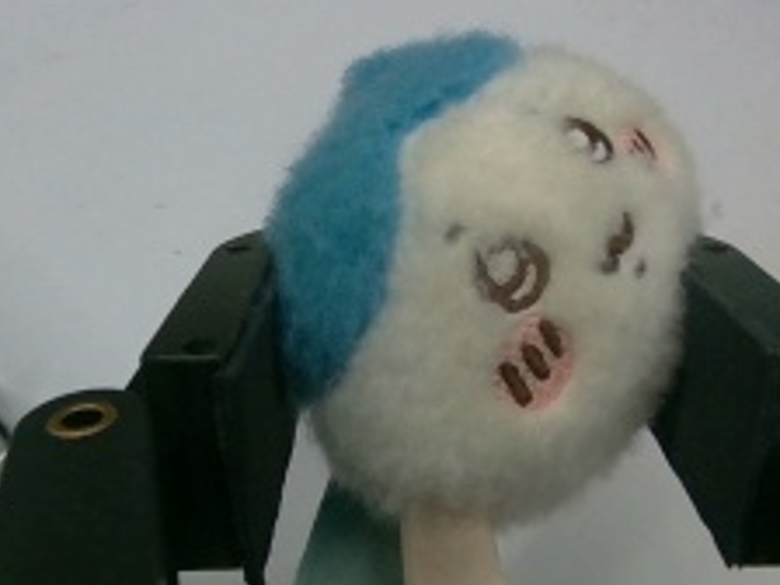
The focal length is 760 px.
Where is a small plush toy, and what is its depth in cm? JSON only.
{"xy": [482, 228], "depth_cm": 7.3}
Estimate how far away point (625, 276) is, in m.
0.078
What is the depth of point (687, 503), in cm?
17.6
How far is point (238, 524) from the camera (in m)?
0.078
